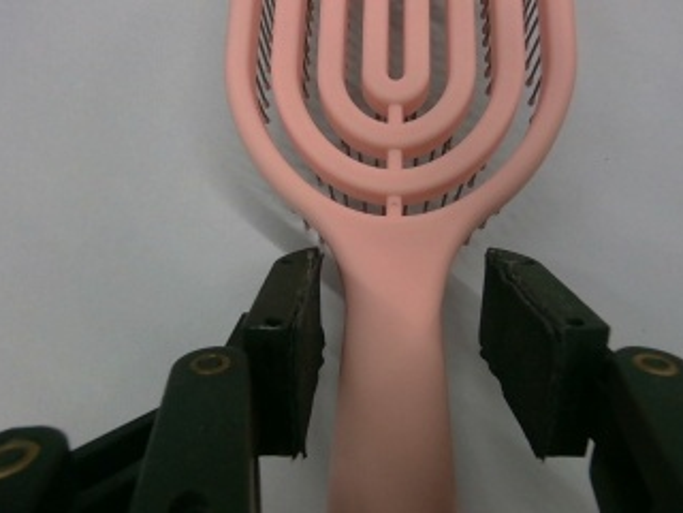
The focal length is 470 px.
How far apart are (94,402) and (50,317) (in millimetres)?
24

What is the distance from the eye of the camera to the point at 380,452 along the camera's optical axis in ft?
0.242

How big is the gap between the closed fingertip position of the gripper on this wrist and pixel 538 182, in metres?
0.050

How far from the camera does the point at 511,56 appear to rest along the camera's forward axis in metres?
0.085

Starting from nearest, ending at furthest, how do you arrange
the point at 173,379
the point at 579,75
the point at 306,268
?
the point at 173,379
the point at 306,268
the point at 579,75

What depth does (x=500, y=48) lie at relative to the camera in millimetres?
86

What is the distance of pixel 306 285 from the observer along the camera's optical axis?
80 mm

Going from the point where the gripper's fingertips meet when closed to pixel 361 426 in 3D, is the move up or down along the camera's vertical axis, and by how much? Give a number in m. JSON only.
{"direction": "down", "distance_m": 0.021}

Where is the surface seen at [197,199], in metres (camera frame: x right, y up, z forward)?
(-0.038, 0.015, 0.123)

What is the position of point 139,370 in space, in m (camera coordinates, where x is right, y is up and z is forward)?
(-0.047, -0.027, 0.111)

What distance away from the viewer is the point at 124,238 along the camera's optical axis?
0.120 metres

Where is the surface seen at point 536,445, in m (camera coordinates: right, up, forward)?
(0.031, -0.030, 0.073)

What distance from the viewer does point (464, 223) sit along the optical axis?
0.275 ft

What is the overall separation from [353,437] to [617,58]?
0.448ft

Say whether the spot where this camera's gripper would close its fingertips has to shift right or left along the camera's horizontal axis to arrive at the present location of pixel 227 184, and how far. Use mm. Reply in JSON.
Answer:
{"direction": "left", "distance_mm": 44}

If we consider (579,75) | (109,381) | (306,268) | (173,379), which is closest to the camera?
(173,379)

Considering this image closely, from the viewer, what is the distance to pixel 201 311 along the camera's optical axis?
11.5 cm

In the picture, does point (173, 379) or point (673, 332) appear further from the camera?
point (673, 332)

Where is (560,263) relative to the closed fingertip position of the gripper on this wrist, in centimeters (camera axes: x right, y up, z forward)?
(4.3, 0.4, 0.7)

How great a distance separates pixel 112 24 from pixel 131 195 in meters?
0.056

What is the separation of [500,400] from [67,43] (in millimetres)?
153

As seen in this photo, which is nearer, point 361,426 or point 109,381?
point 361,426

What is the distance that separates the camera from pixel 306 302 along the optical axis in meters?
0.077

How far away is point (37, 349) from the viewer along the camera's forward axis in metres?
0.112

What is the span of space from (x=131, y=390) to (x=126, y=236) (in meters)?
0.038

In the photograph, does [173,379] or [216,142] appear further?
[216,142]
